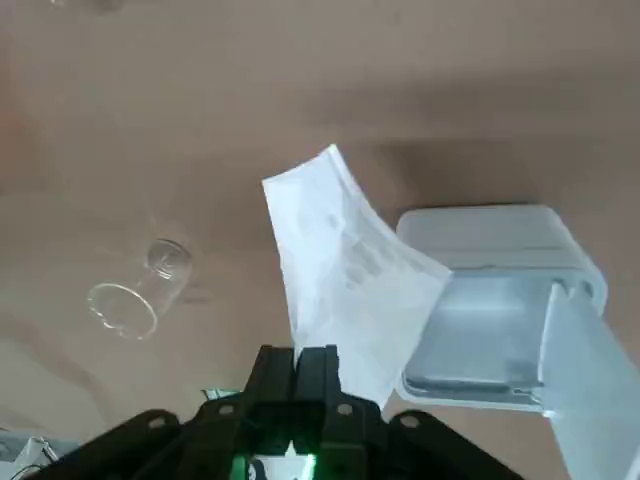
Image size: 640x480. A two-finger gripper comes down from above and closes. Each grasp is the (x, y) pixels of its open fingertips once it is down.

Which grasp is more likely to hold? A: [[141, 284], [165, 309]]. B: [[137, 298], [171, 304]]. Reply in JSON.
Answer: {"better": "A", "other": "slips"}

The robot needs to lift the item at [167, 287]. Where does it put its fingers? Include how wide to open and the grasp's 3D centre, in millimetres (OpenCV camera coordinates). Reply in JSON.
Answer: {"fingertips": [[131, 308], [182, 301]], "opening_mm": 77, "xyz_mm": [-197, 72, 455]}

